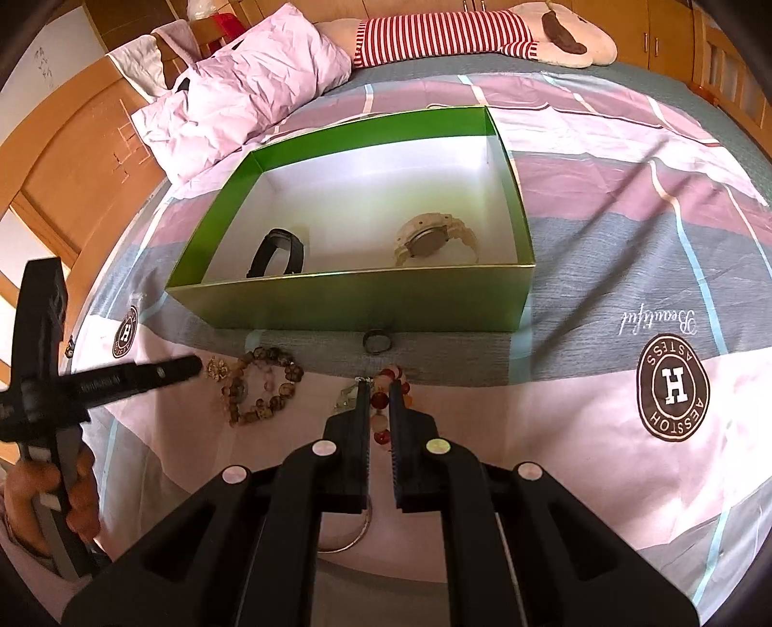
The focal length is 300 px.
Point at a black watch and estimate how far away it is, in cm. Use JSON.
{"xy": [277, 238], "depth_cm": 26.5}
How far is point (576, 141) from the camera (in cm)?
27.7
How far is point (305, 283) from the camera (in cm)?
16.8
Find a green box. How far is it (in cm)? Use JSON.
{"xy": [481, 297], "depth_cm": 15.7}
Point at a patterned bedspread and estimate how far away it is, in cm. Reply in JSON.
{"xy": [631, 257], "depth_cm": 18.1}
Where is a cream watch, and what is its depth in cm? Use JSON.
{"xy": [422, 236], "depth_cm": 20.6}
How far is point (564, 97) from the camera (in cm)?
34.9
